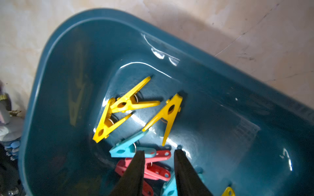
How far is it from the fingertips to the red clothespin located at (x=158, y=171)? Distance is 1.9 in.
